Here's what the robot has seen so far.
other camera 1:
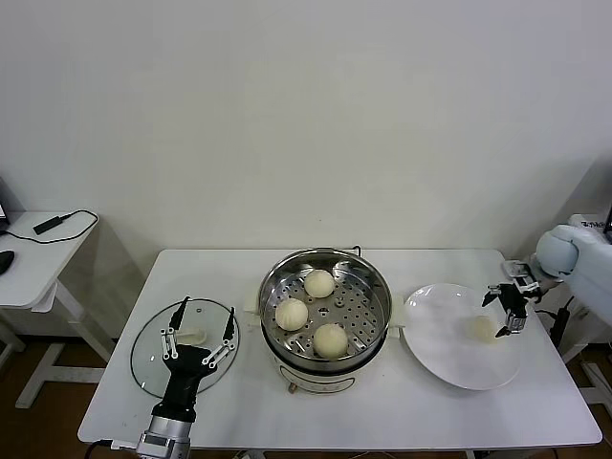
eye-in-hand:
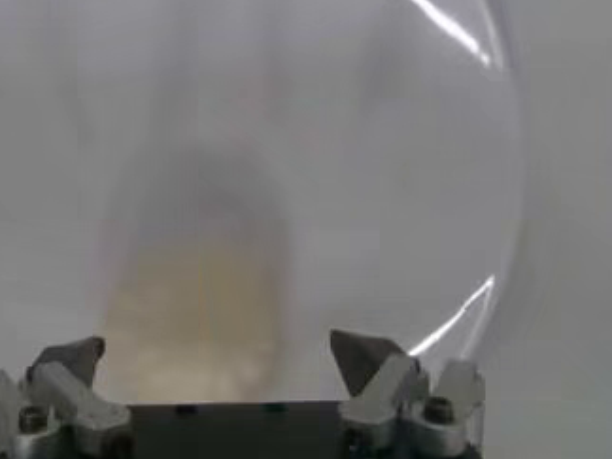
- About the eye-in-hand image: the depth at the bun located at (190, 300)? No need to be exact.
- 289 millimeters, roughly.
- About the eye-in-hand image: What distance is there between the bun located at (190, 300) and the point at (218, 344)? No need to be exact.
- approx 24 millimeters
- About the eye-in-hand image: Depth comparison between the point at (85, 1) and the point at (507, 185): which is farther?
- The point at (507, 185) lies farther out.
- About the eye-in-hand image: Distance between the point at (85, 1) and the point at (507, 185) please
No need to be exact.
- I get 220 millimeters.
